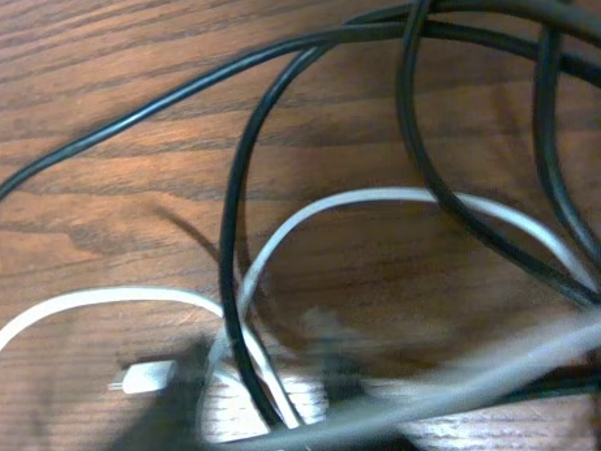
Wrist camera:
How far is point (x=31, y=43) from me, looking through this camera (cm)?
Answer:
Depth: 15.7 cm.
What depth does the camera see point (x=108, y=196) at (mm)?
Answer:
It's about 148 mm away.
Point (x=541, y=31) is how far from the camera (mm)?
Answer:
Roughly 121 mm from the viewpoint.
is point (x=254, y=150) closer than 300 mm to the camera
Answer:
yes
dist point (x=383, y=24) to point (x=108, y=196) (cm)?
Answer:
It's about 10.9 cm.
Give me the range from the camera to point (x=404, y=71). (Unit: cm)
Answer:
It's 12.9 cm away.
